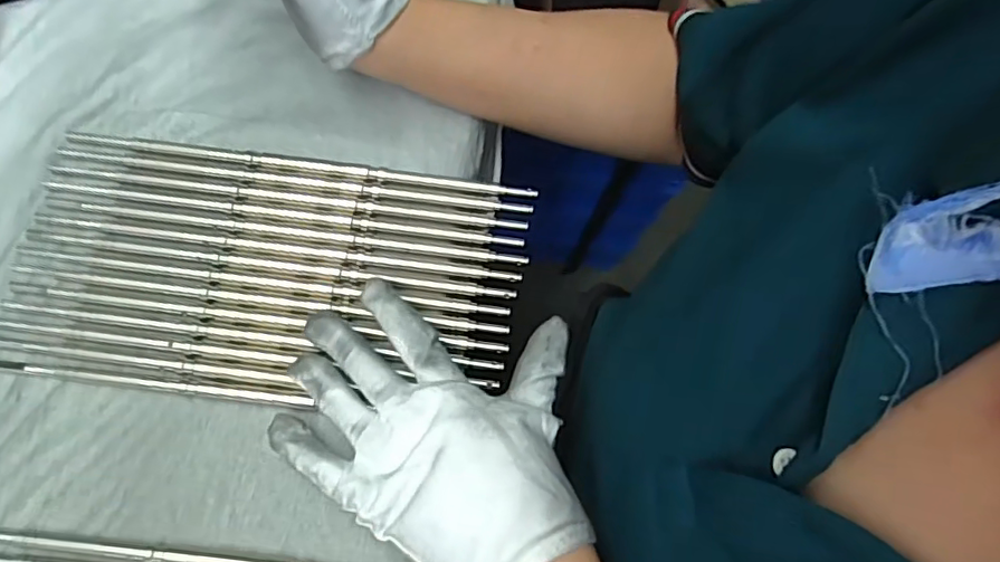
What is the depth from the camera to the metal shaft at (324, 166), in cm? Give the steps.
Edges: (98, 154), (535, 193)
Real size across the view ≈ 24.4 cm
Size in pixels = sqrt((535 - 98)^2 + (193 - 154)^2) = 439 px
Focal length ≈ 630 px
Depth = focal length * real size / size in pixels = 630 * 24.4 / 439 = 35.0 cm
